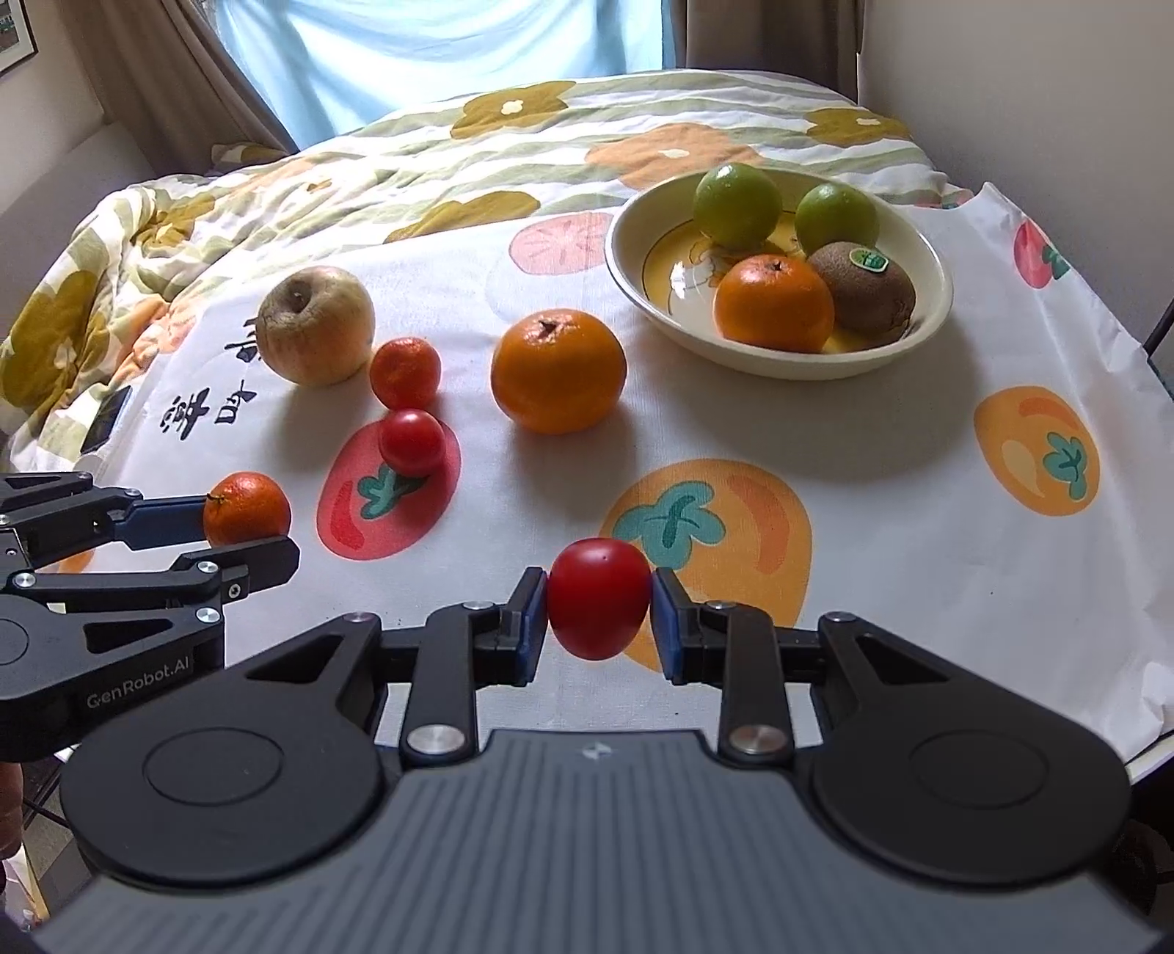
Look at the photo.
how far between the small orange at x=560, y=365 and the bowl at x=662, y=263 133 millimetres
Check whether the width of the small orange at x=560, y=365 is under 30 millimetres. Answer yes or no. No
I'd like the distance from the camera to the small orange at x=560, y=365. 226 millimetres
How far does the camera sit from the small red tomato at x=601, y=581? 132 millimetres
how far away is the bowl at x=662, y=263 from the camera in this shot 317 millimetres
